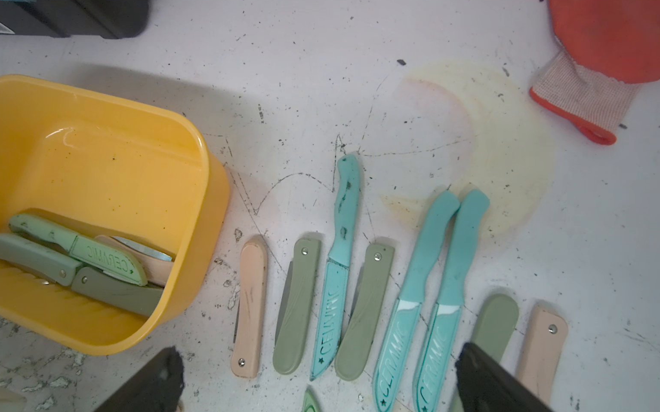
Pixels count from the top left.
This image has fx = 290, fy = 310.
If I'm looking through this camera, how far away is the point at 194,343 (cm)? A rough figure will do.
24 centimetres from the camera.
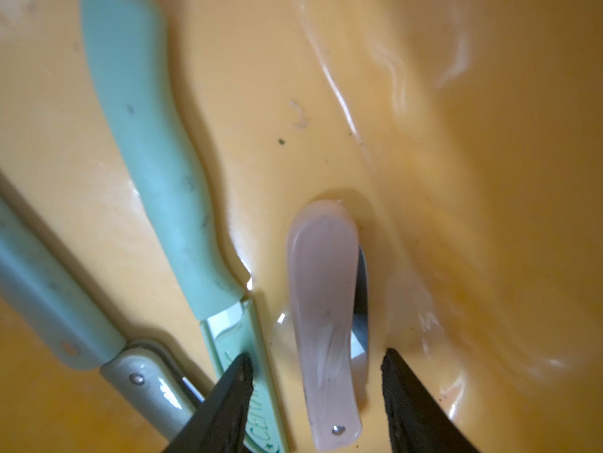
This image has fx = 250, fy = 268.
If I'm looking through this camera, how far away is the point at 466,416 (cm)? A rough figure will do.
11 centimetres from the camera.
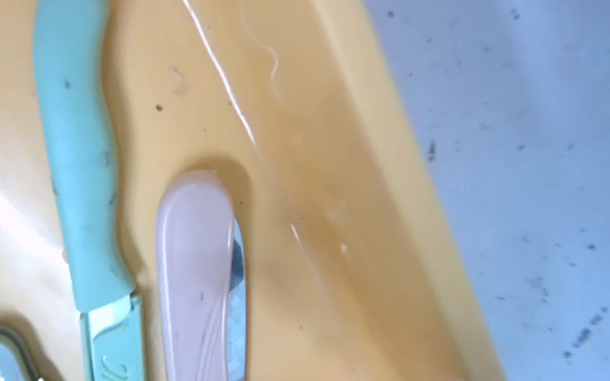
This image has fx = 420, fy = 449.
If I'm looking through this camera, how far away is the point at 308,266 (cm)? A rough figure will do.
14 centimetres from the camera.
